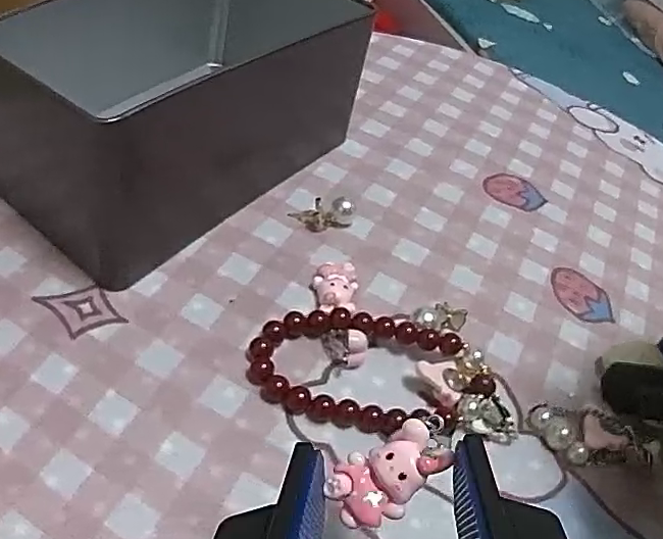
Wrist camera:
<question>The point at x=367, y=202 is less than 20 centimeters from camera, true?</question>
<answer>No</answer>
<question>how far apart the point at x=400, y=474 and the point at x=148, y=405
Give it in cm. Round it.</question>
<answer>Straight line: 8 centimeters.</answer>
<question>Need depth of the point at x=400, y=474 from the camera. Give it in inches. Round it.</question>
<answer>That's 7 inches.</answer>
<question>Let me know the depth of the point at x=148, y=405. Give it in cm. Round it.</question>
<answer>The depth is 18 centimeters.</answer>
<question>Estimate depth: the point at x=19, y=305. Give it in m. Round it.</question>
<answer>Looks like 0.20 meters.</answer>
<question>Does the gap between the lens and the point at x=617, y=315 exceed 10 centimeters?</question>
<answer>Yes</answer>
